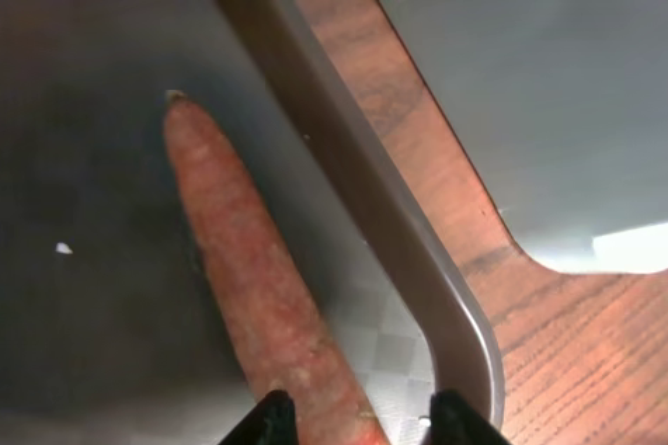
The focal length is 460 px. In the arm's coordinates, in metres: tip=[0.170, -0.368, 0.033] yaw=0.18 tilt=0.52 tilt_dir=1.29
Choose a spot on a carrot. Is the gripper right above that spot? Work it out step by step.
Carrot: at (291, 358)
Spot straight below the gripper: (338, 393)
Offset right in the picture ≈ -0.012 m
Offset up in the picture ≈ 0.008 m
Picture right, in the arm's axes = (cos(yaw), sin(yaw)) = (cos(0.18), sin(0.18)) = (0.984, 0.179)
Picture up, in the arm's axes = (-sin(yaw), cos(yaw)) = (-0.179, 0.984)
Move = offset right · picture right + offset up · picture up = -0.012 · (0.984, 0.179) + 0.008 · (-0.179, 0.984) = (-0.013, 0.006) m
Goal = tip + move = (0.170, -0.368) + (-0.013, 0.006) = (0.157, -0.362) m
Length of the move = √((-0.013)² + 0.006²) = 0.014 m
Lined up (within 0.02 m)? 0.014 < 0.02, so yes
